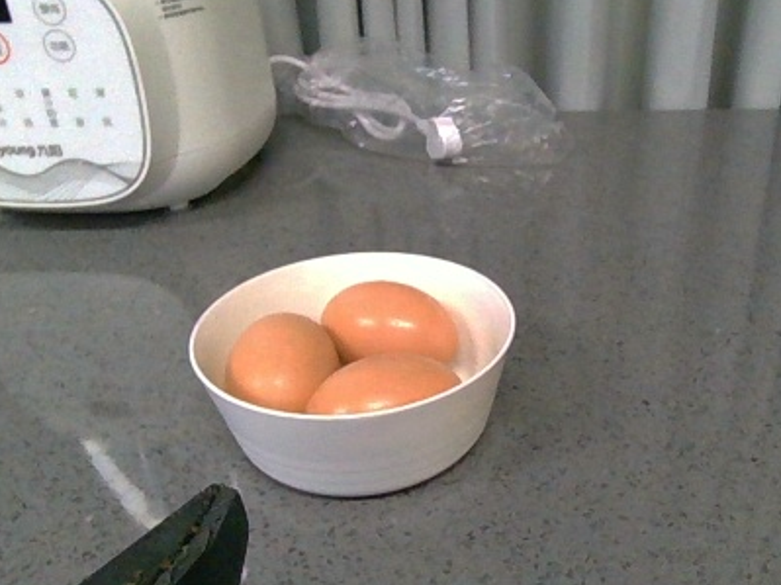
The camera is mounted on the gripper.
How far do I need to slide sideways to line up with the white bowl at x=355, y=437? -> Looks like 4.9 centimeters left.
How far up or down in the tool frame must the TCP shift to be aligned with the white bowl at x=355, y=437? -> It's 8.3 centimeters down in the gripper's frame.
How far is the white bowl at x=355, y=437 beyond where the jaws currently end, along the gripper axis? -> That'd be 12.2 centimeters.
